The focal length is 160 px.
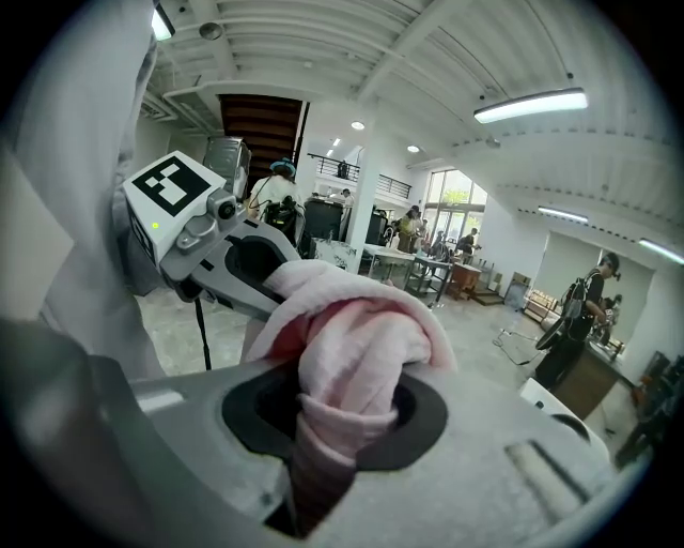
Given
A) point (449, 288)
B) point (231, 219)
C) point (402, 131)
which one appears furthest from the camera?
point (449, 288)

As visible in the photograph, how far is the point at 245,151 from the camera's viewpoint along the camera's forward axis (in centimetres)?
178.3

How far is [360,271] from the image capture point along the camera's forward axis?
8.848 feet

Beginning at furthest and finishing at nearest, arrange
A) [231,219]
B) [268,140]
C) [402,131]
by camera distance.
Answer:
[268,140] > [402,131] > [231,219]

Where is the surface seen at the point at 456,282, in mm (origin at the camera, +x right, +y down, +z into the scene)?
(2695, 266, 3183)

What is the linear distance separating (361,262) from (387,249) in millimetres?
483

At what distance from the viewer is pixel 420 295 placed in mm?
2905

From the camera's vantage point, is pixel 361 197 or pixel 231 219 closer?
pixel 231 219

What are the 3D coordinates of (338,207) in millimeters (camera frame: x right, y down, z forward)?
(1, -926, 2274)

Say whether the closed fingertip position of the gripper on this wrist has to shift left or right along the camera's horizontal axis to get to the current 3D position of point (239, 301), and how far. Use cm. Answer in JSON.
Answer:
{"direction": "left", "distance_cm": 6.9}

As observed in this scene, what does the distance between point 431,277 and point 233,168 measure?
12.273 ft

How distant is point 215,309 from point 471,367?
2815 millimetres

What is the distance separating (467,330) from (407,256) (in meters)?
1.50

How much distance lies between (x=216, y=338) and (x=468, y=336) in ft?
9.87

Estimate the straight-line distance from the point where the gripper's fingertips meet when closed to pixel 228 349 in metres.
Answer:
1.44

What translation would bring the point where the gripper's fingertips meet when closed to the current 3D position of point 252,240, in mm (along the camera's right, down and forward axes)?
(-82, -84, 48)

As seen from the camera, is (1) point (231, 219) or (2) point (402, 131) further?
(2) point (402, 131)

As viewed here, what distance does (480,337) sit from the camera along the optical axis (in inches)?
72.29

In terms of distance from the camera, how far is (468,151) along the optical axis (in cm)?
187.6

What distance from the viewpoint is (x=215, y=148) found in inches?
59.10

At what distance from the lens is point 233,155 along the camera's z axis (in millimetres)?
1626

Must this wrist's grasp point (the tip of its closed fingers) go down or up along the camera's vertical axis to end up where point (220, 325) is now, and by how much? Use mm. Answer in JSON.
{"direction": "down", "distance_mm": 474}

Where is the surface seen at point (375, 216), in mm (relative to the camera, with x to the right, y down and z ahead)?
(615, -880, 2542)

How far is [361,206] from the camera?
6.688 feet

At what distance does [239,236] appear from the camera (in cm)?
14.7

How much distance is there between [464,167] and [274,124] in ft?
11.54

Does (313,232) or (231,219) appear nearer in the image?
(231,219)
